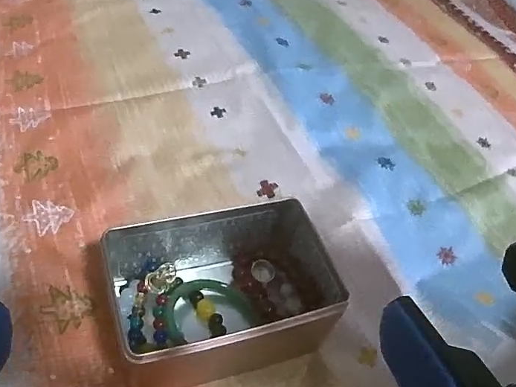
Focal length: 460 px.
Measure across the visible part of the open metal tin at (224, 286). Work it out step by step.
Physical span ~ 11.0 cm
Edges: (212, 211), (240, 374)
Span in pixels = sqrt((240 - 212)**2 + (374 - 211)**2) = 165 px
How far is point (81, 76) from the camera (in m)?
0.496
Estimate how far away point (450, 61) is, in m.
0.636
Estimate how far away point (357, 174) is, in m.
0.428
